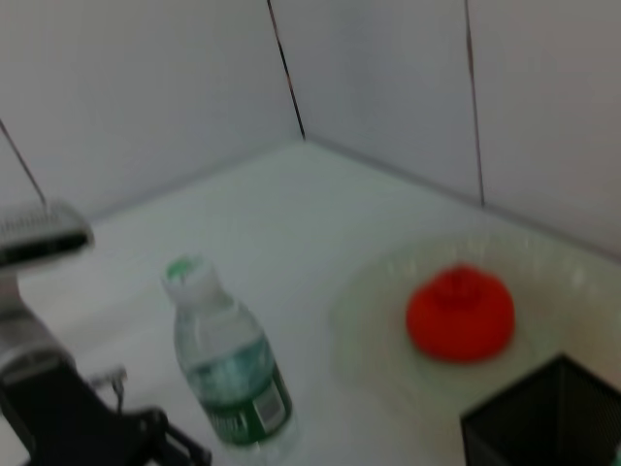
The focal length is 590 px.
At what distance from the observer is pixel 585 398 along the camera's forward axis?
316 mm

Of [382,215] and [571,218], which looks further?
[382,215]

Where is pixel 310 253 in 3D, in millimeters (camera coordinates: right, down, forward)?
(-6, 21, 625)

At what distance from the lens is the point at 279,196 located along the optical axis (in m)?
0.743

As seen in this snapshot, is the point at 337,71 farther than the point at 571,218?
Yes

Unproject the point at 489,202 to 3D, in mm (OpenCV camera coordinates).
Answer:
(194, -36, 662)

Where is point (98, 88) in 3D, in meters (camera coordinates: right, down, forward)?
(-0.299, -0.200, 0.813)

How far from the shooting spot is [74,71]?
78.8cm

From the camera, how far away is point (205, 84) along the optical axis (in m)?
0.883

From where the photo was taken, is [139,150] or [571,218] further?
[139,150]

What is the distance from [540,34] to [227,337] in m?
0.359

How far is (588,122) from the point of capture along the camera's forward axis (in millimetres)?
498

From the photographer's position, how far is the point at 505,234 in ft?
1.895

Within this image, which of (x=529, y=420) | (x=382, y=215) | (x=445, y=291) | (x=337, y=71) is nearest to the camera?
(x=529, y=420)

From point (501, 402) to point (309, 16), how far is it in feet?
2.053

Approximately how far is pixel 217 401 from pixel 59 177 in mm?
581

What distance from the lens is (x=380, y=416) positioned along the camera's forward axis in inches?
17.07

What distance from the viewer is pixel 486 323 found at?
1.484 feet

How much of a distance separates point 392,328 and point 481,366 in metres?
0.081

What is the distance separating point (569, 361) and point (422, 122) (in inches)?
16.91

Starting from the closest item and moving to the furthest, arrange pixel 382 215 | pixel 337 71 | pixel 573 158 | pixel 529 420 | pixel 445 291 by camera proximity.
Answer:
1. pixel 529 420
2. pixel 445 291
3. pixel 573 158
4. pixel 382 215
5. pixel 337 71

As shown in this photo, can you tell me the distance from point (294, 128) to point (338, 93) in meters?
0.150

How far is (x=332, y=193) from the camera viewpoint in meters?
0.722
